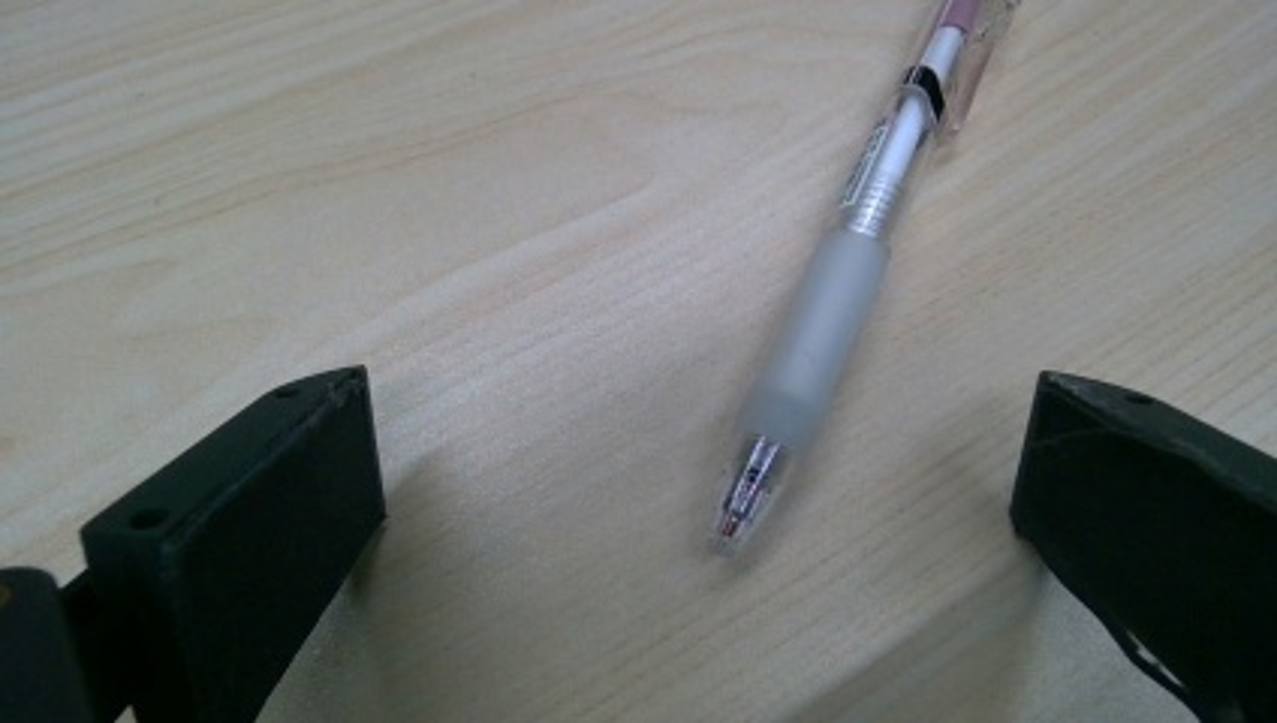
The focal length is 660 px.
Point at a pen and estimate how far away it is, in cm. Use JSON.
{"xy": [790, 396], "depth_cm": 9.5}
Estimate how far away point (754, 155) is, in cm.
12.8
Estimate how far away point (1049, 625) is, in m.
0.090
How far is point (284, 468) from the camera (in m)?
0.066
